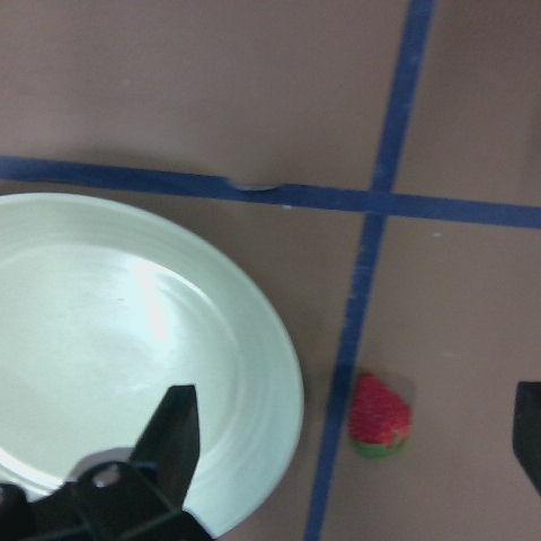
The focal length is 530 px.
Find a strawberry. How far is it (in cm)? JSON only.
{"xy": [379, 417], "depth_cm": 24.5}
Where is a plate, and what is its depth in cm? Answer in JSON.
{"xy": [88, 304], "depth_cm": 22.8}
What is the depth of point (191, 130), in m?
0.20
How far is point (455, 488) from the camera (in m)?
0.29
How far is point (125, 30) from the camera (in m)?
0.19
